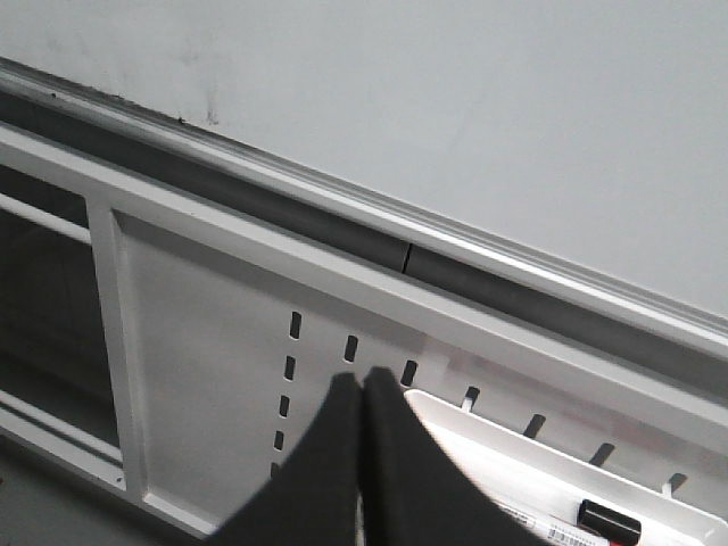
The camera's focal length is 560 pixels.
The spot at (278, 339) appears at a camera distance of 14.8 inches.
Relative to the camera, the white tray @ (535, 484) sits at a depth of 13.2 inches.
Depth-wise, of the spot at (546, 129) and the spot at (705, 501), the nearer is the spot at (546, 129).
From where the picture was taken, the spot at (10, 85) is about 12.9 inches away.
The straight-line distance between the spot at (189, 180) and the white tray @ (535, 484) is 10.7 inches.
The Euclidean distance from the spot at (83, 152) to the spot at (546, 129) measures 10.9 inches.
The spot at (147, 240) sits 14.5 inches from the camera.
